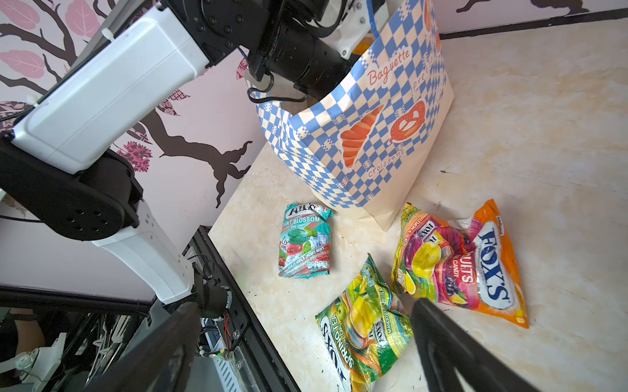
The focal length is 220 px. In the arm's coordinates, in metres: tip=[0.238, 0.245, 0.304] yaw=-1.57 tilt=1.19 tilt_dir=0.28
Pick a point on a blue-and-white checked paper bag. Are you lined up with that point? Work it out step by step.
Blue-and-white checked paper bag: pixel (363, 181)
Where the gripper would land if lowered vertically: (427, 344)
Error right in the image ~ -0.003 m
Error up in the image ~ 0.161 m
Image right, in the arm's axes = (cos(yaw), sin(yaw)) = (cos(-1.57), sin(-1.57)) = (0.001, -1.000)
Image up, in the arm's axes = (-sin(yaw), cos(yaw)) = (1.000, 0.001)
Move = error right * image right + error up * image up = -0.003 * (0.001, -1.000) + 0.161 * (1.000, 0.001) = (0.161, 0.003) m
New position = tip + move = (0.238, 0.245) + (0.161, 0.003) = (0.399, 0.248) m
Distance to move = sqrt(0.161**2 + 0.003**2) = 0.161 m
Lined up (within 0.02 m)? 0.161 >= 0.02, so no
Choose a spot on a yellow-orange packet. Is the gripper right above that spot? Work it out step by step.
Yellow-orange packet: pixel (454, 267)
Where the gripper would land if lowered vertically: (427, 344)
Error right in the image ~ 0.061 m
Error up in the image ~ 0.069 m
Image right, in the arm's axes = (cos(yaw), sin(yaw)) = (cos(-1.57), sin(-1.57)) = (0.001, -1.000)
Image up, in the arm's axes = (-sin(yaw), cos(yaw)) = (1.000, 0.001)
Move = error right * image right + error up * image up = 0.061 * (0.001, -1.000) + 0.069 * (1.000, 0.001) = (0.069, -0.061) m
New position = tip + move = (0.238, 0.245) + (0.069, -0.061) = (0.307, 0.184) m
Distance to move = sqrt(0.069**2 + (-0.061)**2) = 0.092 m
Lined up (within 0.02 m)? 0.092 >= 0.02, so no
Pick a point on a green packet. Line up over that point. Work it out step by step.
Green packet: pixel (365, 327)
Where the gripper would land if lowered vertically: (427, 344)
Error right in the image ~ -0.066 m
Error up in the image ~ 0.018 m
Image right, in the arm's axes = (cos(yaw), sin(yaw)) = (cos(-1.57), sin(-1.57)) = (0.001, -1.000)
Image up, in the arm's axes = (-sin(yaw), cos(yaw)) = (1.000, 0.001)
Move = error right * image right + error up * image up = -0.066 * (0.001, -1.000) + 0.018 * (1.000, 0.001) = (0.018, 0.066) m
New position = tip + move = (0.238, 0.245) + (0.018, 0.066) = (0.256, 0.311) m
Distance to move = sqrt(0.018**2 + 0.066**2) = 0.068 m
Lined up to begin with (within 0.02 m)? 0.068 >= 0.02, so no
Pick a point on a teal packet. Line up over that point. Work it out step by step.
Teal packet: pixel (306, 232)
Where the gripper would land if lowered vertically: (427, 344)
Error right in the image ~ -0.161 m
Error up in the image ~ 0.177 m
Image right, in the arm's axes = (cos(yaw), sin(yaw)) = (cos(-1.57), sin(-1.57)) = (0.001, -1.000)
Image up, in the arm's axes = (-sin(yaw), cos(yaw)) = (1.000, 0.001)
Move = error right * image right + error up * image up = -0.161 * (0.001, -1.000) + 0.177 * (1.000, 0.001) = (0.177, 0.161) m
New position = tip + move = (0.238, 0.245) + (0.177, 0.161) = (0.415, 0.406) m
Distance to move = sqrt(0.177**2 + 0.161**2) = 0.239 m
Lined up to begin with (within 0.02 m)? 0.239 >= 0.02, so no
